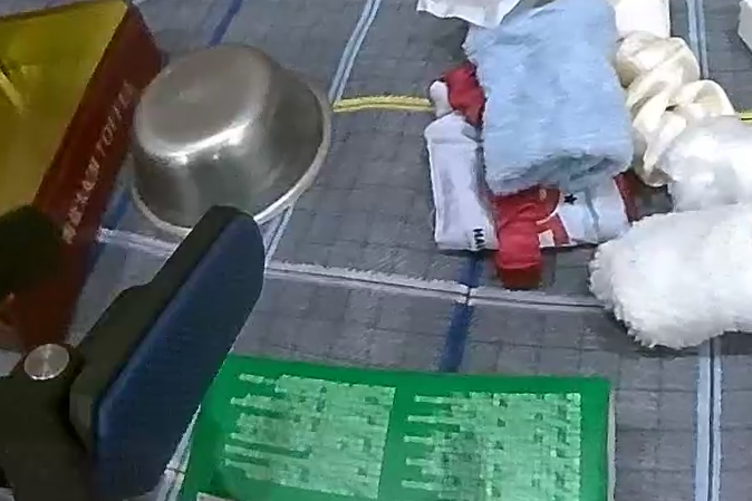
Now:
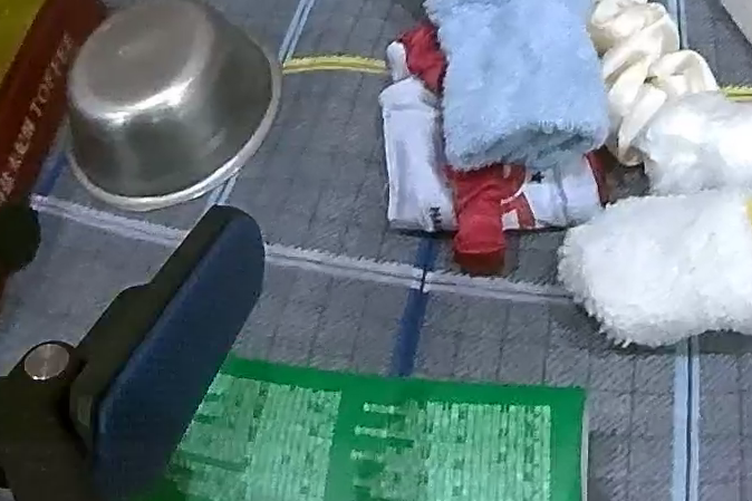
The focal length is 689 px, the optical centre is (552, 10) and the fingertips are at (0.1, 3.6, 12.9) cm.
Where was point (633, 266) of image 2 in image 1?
[654, 274]
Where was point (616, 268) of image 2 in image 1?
[640, 277]
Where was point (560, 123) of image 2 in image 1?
[588, 149]
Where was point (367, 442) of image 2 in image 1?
[418, 427]
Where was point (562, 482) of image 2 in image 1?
[591, 463]
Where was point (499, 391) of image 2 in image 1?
[534, 382]
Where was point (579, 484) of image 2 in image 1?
[607, 467]
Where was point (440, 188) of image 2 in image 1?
[482, 211]
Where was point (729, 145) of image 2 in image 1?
[743, 164]
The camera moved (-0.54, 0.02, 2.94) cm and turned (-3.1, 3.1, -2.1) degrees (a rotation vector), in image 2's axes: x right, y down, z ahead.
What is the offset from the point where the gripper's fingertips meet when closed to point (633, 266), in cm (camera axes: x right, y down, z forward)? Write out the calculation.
Match in image 1: (654, 274)
Lens distortion: too large to triangulate
Estimated depth ≈ 22.0 cm
Right of the camera ≈ 2.7 cm
Down from the camera ≈ 8.6 cm
From the fingertips = (right, down, depth) − fingertips = (2.7, 8.6, 22.0) − (0.1, 3.6, 12.9) = (2.6, 5.0, 9.1) cm
Is that point where the fingertips would close? no
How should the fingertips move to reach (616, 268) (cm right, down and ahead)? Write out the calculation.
Match in image 1: (640, 277)
Lens distortion: too large to triangulate
Estimated depth ≈ 22.2 cm
Right of the camera ≈ 2.2 cm
Down from the camera ≈ 8.8 cm
From the fingertips = (right, down, depth) − fingertips = (2.2, 8.8, 22.2) − (0.1, 3.6, 12.9) = (2.1, 5.2, 9.3) cm
Is that point where the fingertips would close? no
